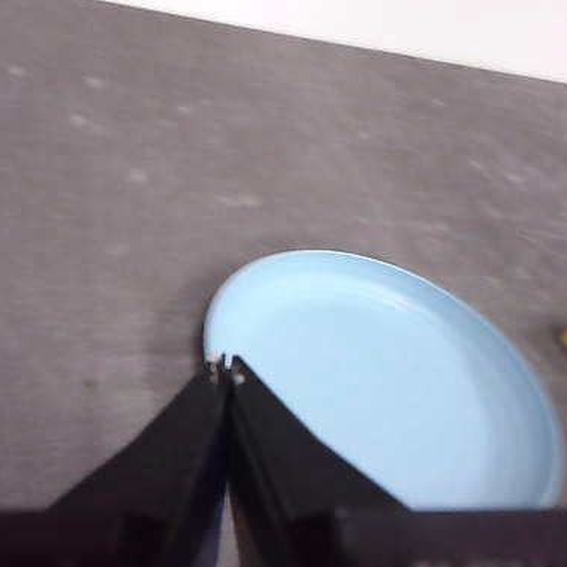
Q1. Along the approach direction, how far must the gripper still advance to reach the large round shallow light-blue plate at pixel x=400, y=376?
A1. 25.2 centimetres

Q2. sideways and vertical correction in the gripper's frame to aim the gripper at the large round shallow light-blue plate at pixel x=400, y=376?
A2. 10.4 centimetres right, 14.9 centimetres down

